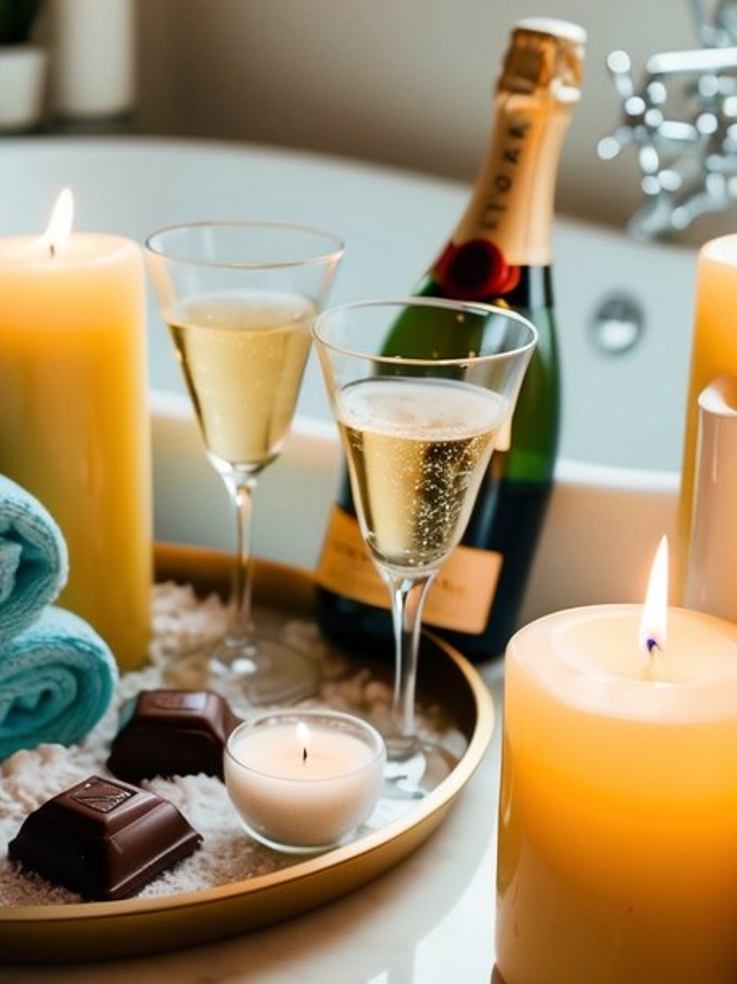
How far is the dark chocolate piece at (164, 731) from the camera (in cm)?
76.3
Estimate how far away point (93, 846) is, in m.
0.680
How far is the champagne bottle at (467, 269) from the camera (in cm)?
91.1
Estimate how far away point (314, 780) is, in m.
0.704
